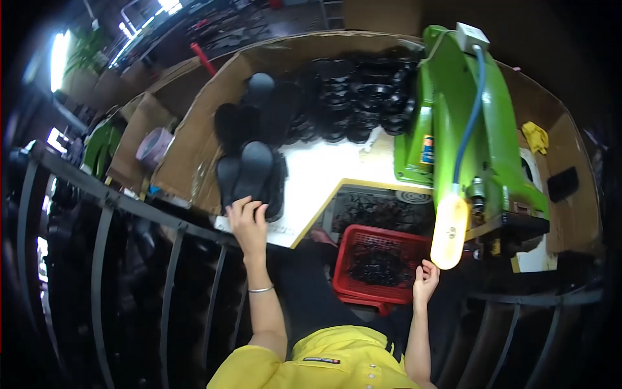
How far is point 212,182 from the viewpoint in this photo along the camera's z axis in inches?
22.09

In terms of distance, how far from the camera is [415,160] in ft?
1.453

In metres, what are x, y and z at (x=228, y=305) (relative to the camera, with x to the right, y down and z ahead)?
(-0.392, 0.497, 0.780)

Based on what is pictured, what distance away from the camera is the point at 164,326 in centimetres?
39.5

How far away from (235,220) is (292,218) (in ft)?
0.546

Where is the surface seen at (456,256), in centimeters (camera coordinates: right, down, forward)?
(15.1, 5.9, 16.1)

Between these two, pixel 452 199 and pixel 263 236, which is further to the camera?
pixel 263 236

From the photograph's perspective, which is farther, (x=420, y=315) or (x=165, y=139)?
(x=165, y=139)

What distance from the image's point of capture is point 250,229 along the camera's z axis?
373 mm

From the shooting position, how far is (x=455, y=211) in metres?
0.166

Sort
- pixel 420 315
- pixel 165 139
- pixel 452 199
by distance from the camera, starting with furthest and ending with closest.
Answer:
pixel 165 139 → pixel 420 315 → pixel 452 199

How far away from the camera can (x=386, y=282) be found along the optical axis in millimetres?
1051

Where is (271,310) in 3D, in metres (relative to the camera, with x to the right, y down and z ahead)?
(-0.089, 0.242, 0.382)

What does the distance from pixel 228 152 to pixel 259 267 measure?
0.346 m

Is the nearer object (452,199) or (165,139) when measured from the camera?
(452,199)

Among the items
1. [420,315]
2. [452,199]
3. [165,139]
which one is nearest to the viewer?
[452,199]

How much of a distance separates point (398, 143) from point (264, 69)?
0.541 metres

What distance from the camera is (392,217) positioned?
123.3 centimetres

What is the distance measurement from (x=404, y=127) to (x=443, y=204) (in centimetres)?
38.4

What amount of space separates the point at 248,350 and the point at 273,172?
0.410 meters

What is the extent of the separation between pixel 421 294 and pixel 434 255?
31.7 centimetres

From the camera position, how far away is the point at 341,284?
3.370 feet

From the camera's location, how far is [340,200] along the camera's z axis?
133.8cm
